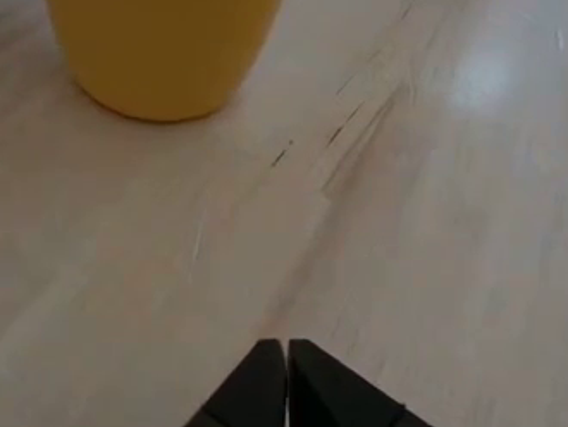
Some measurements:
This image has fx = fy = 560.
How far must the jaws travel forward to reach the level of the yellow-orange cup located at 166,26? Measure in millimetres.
Close to 56 mm.
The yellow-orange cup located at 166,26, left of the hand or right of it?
My answer: left.
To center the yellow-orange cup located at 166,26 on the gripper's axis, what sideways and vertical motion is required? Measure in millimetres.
Move 28 mm to the left and 66 mm up.
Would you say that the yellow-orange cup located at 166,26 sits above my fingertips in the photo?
Yes.
